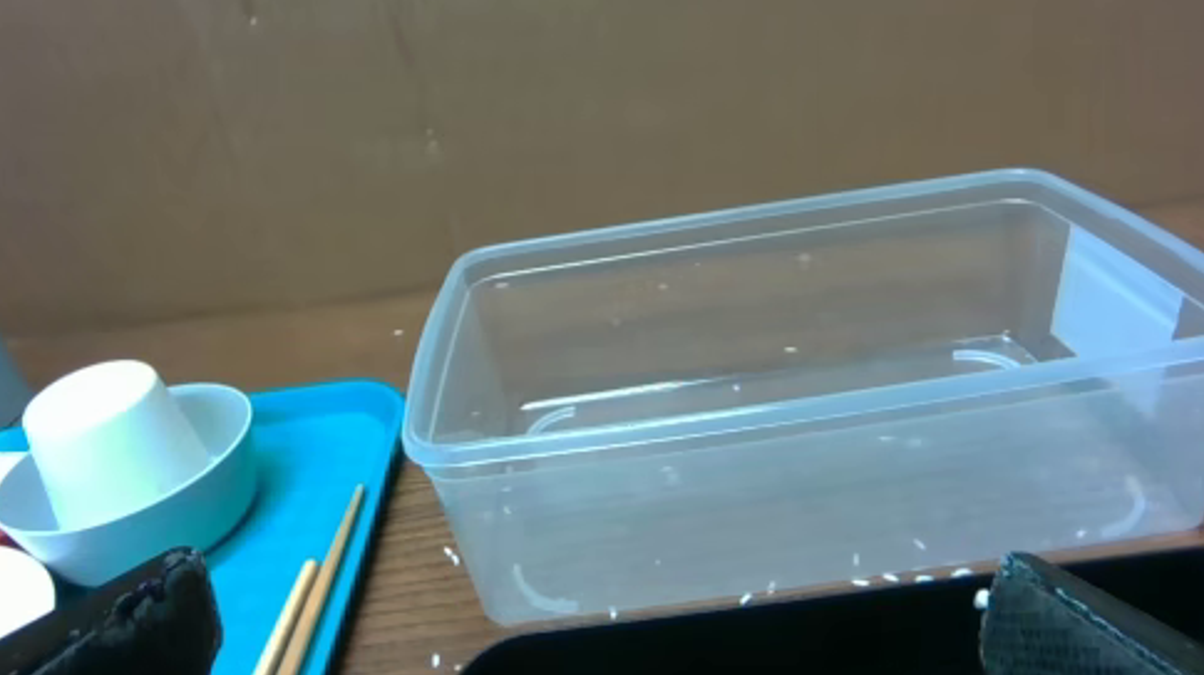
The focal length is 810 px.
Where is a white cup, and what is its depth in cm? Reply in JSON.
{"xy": [115, 442], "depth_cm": 36.0}
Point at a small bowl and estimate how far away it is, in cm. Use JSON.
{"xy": [93, 552], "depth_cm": 35.1}
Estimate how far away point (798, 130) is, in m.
0.58
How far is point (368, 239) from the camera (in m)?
0.64
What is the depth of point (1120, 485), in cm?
30.3
